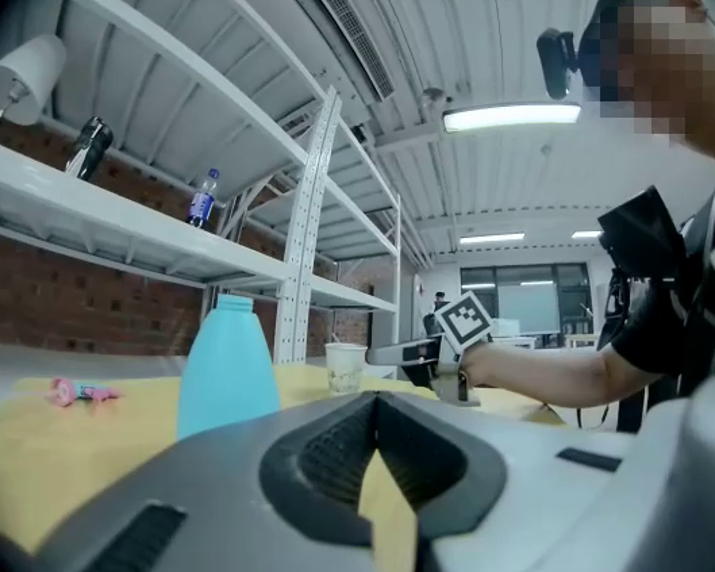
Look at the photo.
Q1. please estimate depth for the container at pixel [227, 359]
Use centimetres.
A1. 11.2 cm

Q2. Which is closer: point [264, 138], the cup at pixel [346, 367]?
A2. the cup at pixel [346, 367]

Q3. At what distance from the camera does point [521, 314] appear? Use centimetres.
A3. 404.3 cm

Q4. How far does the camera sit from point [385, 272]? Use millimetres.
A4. 3155 mm

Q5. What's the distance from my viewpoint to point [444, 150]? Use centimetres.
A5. 202.4 cm

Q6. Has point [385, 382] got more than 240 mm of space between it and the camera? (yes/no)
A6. yes

